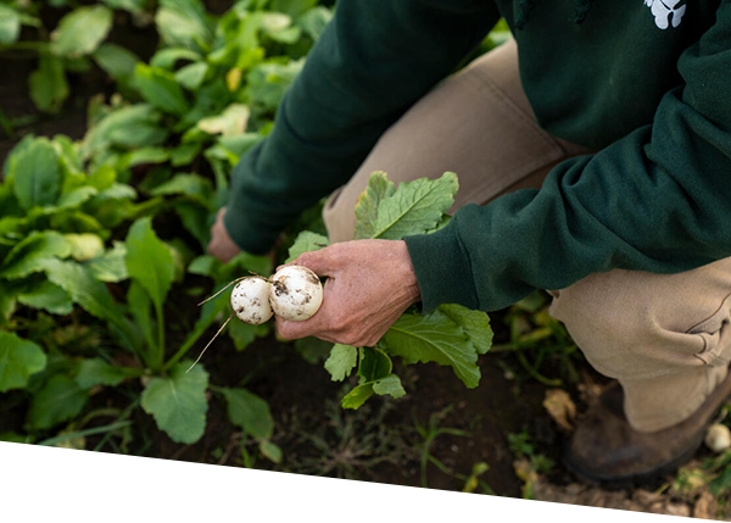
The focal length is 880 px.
What is the depth value of the sleeve cuff @ <442, 268>?
(A) 677 mm
(B) 356 mm
Answer: (A)
For this image, determine the depth of point <461, 229>.
(A) 1426 mm
(B) 679 mm
Answer: (B)
What distance separates point <673, 343> from the camera?
(A) 758 mm
(B) 410 mm
Answer: (A)
what depth is point <593, 5> at
(A) 297 mm
(B) 192 mm
(C) 459 mm
(D) 709 mm
Answer: (D)
Let me know the depth of point <576, 51>.
(A) 1613 mm
(B) 740 mm
(C) 340 mm
Answer: (B)
Judging from the image, how far is the sleeve cuff @ <442, 268> from point <461, 229>?
(A) 33 mm
(B) 69 mm
Answer: (A)
